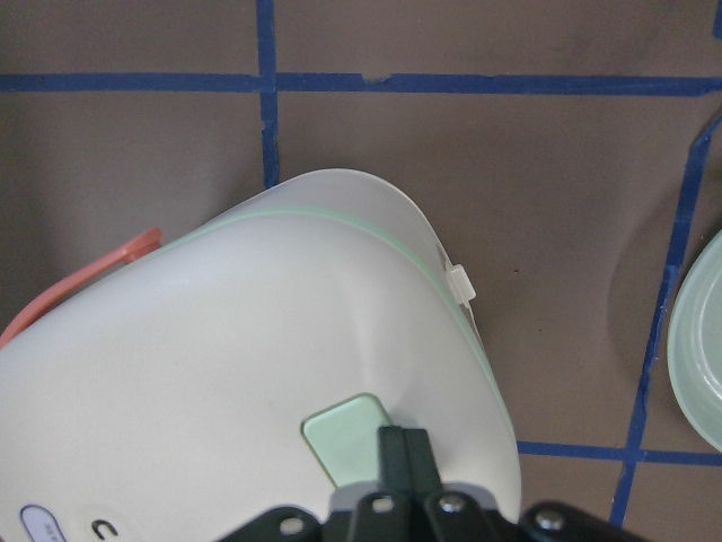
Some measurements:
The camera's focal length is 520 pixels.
**Question:** Checking: how far is the point at <123, 89> from my camera right now?
**Answer:** The point at <123, 89> has a depth from the camera of 310 mm.

**Question:** Checking: how far is the point at <527, 388> from my camera right now?
**Answer:** The point at <527, 388> has a depth from the camera of 350 mm.

**Question:** Checking: how far is the point at <470, 461> from my camera right now?
**Answer:** The point at <470, 461> has a depth from the camera of 164 mm.

**Question:** Checking: how far is the point at <447, 398> from my camera right now?
**Answer:** The point at <447, 398> has a depth from the camera of 158 mm.

